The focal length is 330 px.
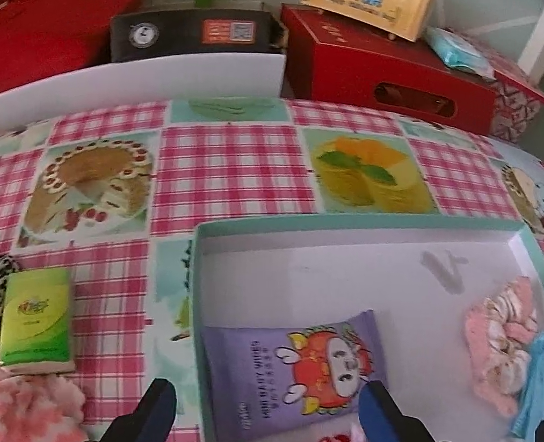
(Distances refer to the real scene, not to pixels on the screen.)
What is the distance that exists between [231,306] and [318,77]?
0.337 m

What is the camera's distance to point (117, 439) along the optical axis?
0.208 ft

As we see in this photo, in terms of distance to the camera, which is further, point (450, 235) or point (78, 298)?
point (450, 235)

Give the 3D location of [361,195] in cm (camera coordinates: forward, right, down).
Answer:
(27.0, 7.4, -2.3)

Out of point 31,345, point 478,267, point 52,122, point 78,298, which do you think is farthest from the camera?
point 52,122

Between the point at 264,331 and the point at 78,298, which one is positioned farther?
the point at 78,298

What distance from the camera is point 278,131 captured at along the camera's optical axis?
0.306 metres

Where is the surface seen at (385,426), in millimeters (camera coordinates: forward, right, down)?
(73, 32, 54)

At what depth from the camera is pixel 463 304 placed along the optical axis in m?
0.215

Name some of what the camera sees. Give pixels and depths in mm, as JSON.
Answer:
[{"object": "green tissue pack", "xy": [38, 318], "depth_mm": 149}, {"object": "pink knit cloth", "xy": [12, 415], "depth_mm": 106}, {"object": "purple wipes pack", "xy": [294, 375], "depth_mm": 155}, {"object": "black box", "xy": [194, 34], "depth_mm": 330}, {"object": "pink floral scrunchie", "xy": [500, 348], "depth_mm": 171}, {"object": "shallow teal-rimmed tray", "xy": [198, 320], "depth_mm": 163}]

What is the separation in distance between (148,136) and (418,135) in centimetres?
28.3

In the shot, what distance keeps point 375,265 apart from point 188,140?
7.45 inches

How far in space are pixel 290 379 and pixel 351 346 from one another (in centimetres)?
3.9

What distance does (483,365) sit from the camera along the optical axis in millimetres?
170

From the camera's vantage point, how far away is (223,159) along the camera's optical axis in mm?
276

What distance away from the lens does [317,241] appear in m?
0.225

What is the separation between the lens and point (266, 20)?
0.343m

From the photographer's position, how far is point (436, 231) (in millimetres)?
239
